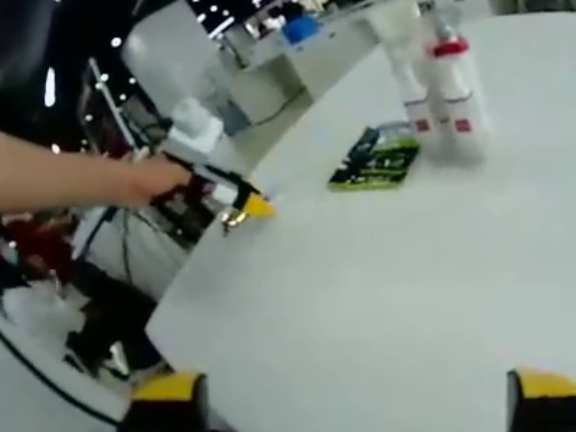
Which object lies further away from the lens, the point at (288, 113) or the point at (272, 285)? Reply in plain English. The point at (288, 113) is more distant.
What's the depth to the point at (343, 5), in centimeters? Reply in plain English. Looks like 439.2 cm.
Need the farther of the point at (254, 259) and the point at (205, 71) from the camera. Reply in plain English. The point at (205, 71) lies farther out.
